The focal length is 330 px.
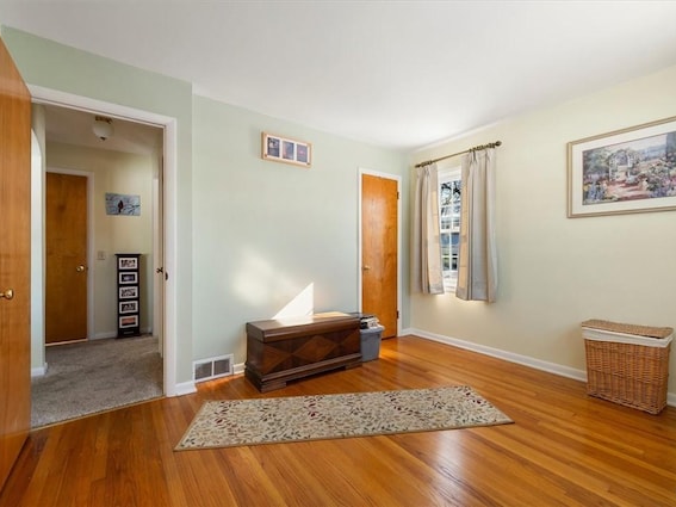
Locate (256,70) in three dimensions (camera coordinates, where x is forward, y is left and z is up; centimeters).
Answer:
(246, 61, 137)

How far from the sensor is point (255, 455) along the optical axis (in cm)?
179

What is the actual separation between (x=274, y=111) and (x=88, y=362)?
3077 millimetres

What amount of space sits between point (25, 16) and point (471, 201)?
370 centimetres

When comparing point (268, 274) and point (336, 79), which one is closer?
point (336, 79)

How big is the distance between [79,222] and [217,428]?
3687 millimetres

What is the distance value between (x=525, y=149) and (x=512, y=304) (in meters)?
1.54

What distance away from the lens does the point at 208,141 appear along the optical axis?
286 cm

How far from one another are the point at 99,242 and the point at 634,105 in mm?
5842

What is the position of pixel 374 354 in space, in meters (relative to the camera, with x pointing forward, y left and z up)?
(3.42, -0.39, -1.06)

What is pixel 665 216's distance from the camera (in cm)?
236

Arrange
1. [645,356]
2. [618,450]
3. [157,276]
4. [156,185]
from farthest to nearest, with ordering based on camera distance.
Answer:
[156,185]
[157,276]
[645,356]
[618,450]

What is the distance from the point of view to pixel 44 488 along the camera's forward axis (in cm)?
154

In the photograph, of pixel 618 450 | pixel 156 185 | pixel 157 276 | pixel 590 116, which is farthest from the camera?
pixel 156 185

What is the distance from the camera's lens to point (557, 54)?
2.19 metres

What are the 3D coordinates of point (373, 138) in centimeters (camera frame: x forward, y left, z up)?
(390, -43, 137)

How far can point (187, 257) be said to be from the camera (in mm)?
2628

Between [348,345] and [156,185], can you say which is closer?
[348,345]

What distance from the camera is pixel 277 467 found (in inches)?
66.4

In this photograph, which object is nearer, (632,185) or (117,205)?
(632,185)

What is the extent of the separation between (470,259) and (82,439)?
136 inches

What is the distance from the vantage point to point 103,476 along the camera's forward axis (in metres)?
1.61

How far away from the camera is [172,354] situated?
2.53 metres
